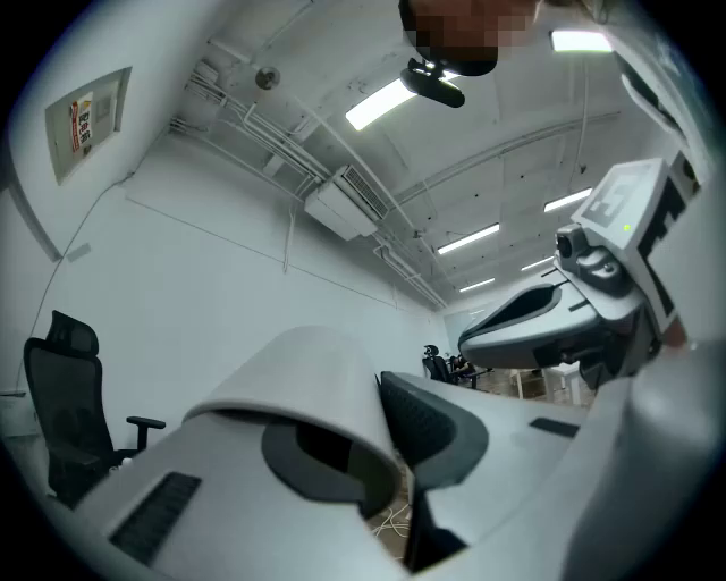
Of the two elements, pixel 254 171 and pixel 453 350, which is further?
pixel 453 350

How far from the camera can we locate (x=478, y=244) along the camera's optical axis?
4.054m

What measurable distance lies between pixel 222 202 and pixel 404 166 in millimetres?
2191

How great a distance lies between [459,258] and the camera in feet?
15.136

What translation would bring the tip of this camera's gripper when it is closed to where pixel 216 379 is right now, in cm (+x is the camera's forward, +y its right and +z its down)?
(76.0, -102.4, 54.7)

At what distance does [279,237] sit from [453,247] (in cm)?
269.6

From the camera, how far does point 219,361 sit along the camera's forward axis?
3.067 ft

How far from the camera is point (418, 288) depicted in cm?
419.5

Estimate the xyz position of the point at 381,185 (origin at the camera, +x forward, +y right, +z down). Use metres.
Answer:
(1.819, 0.186, -1.240)

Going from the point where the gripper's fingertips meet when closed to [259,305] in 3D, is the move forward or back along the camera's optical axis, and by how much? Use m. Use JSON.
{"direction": "forward", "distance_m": 1.225}

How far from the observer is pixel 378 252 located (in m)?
2.781

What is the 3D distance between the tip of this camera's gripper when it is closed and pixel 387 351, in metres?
2.789

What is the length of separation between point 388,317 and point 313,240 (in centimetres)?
185.8

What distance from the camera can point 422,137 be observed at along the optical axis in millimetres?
1618

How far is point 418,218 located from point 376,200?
4.711ft

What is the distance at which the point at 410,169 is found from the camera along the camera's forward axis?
2.035 metres

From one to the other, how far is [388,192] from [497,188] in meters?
2.325

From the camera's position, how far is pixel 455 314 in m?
5.570

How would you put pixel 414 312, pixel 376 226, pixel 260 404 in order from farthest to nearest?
pixel 414 312, pixel 376 226, pixel 260 404

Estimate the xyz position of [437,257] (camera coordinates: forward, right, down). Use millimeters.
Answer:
(4465, 1961, -944)

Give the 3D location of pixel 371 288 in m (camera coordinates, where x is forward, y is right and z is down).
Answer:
(2.935, 0.098, -0.044)

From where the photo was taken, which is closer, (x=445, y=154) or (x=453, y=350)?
(x=445, y=154)

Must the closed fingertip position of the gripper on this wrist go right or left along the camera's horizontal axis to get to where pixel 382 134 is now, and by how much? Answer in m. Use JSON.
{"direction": "right", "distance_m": 0.191}

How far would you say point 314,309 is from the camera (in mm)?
1831

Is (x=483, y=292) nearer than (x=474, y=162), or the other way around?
(x=474, y=162)

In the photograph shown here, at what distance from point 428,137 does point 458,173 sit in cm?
68.0

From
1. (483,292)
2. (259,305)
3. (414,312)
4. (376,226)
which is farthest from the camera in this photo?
(483,292)
